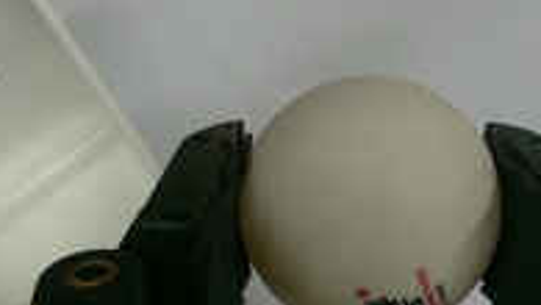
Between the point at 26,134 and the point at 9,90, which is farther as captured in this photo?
the point at 26,134

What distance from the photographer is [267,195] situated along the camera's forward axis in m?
0.09

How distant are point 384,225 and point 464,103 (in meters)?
0.21

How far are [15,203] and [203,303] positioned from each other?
22.6 cm

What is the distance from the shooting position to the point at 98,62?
301 millimetres

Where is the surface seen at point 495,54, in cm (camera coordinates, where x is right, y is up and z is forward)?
(10.6, 4.6, 27.8)

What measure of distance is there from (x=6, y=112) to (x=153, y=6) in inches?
3.61

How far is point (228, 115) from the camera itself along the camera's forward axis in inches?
11.14

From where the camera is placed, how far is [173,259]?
0.08m

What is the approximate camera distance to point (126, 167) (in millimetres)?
277

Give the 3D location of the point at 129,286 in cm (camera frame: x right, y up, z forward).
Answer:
(-1.6, -1.5, 6.9)

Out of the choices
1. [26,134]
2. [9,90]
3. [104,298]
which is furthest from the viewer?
[26,134]

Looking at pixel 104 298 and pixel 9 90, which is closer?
pixel 104 298

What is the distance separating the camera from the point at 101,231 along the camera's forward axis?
0.27m

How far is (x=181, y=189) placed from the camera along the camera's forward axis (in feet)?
0.28

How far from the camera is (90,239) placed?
0.878ft

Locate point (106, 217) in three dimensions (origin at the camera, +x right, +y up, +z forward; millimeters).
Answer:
(-72, -29, 270)

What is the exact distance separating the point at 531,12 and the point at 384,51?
0.244 ft

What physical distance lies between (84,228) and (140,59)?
0.281 ft

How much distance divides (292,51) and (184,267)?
225 mm

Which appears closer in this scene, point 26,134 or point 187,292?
point 187,292

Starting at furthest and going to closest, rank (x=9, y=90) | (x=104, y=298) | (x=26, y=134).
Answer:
(x=26, y=134), (x=9, y=90), (x=104, y=298)

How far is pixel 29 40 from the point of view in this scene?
0.23 metres
